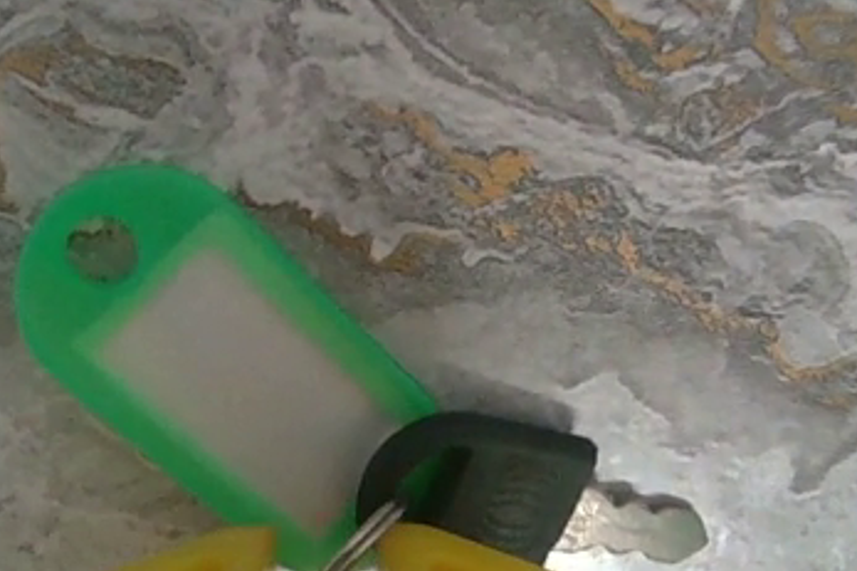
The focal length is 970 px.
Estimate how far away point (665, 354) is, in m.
0.098
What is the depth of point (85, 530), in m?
0.095
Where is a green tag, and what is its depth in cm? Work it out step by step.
Pixel: (161, 302)
Endpoints: (51, 202), (354, 486)
Apparent size = sqrt((354 - 51)^2 + (486 - 202)^2) = 415 px
Real size: about 4.0 cm
Distance = focal length * real size / apparent size = 970 * 4.0 / 415 = 9.3 cm
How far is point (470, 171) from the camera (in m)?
0.089
